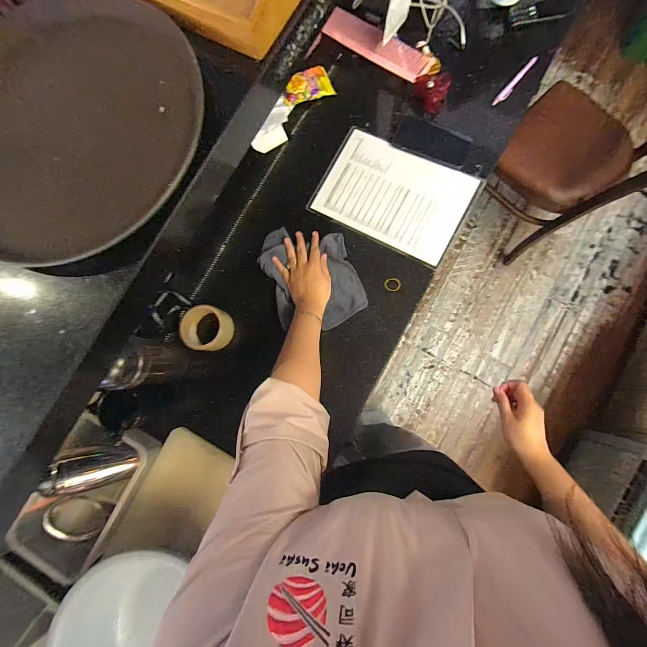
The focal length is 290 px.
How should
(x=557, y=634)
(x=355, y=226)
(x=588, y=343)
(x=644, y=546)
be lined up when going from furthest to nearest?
(x=588, y=343) > (x=644, y=546) > (x=355, y=226) > (x=557, y=634)

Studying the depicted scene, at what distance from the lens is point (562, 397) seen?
4.363ft

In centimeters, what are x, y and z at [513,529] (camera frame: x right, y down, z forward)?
(15.1, 16.4, 22.8)

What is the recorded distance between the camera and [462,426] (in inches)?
53.14

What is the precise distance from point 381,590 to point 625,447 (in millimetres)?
1353

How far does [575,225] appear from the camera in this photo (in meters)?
1.42

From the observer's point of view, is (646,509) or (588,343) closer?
(646,509)

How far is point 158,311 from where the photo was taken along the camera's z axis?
63.3cm

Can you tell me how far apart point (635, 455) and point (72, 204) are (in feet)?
5.61

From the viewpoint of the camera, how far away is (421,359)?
1412 millimetres

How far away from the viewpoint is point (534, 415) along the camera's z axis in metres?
0.48

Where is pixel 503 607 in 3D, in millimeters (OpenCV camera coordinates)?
(114, 179, 181)

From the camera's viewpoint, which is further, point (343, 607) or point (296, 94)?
point (296, 94)

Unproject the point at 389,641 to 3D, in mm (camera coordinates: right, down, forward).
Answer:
(40, 193, 174)

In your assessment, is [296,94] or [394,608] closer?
[394,608]

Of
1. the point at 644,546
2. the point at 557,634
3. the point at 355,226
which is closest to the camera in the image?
the point at 557,634

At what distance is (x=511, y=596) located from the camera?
0.608ft

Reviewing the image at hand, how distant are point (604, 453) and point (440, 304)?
835 mm

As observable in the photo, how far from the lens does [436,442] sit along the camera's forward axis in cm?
135.1

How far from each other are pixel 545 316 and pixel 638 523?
0.83 metres

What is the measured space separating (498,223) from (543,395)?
867 mm

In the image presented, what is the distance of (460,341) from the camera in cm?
141.4

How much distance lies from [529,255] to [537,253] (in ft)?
0.12
